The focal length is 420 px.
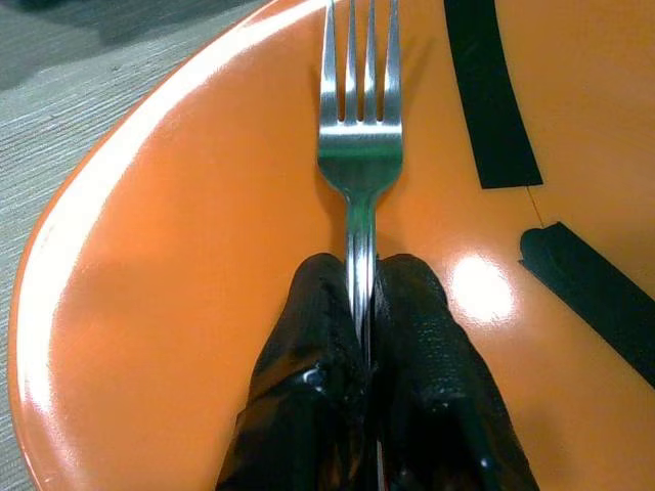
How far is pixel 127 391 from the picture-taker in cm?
9.6

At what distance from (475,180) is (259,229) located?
0.059m

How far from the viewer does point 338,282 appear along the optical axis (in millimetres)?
91

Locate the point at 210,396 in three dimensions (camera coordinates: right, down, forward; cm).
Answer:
(-2.7, 3.6, 9.6)

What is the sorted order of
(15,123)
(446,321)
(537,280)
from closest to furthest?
(446,321)
(537,280)
(15,123)

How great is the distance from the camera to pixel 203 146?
0.379 ft

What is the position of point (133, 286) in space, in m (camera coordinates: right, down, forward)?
(-0.049, 0.012, 0.104)

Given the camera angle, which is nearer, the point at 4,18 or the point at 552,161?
the point at 552,161

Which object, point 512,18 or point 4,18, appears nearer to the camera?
point 512,18

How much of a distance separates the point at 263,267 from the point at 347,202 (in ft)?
0.090

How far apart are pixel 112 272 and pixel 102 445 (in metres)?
0.040

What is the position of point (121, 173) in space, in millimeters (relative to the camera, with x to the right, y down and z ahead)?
(-56, -19, 111)

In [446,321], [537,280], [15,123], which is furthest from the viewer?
[15,123]

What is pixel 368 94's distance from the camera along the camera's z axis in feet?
0.378

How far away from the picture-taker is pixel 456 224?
10.5 centimetres

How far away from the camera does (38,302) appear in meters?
0.100

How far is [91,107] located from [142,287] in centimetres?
7.0

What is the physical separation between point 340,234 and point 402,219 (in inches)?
0.65

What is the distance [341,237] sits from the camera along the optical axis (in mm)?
106

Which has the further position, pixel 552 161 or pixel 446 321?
pixel 552 161

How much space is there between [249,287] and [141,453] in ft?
0.143

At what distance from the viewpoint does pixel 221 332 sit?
3.98 inches

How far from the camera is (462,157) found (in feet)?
0.363
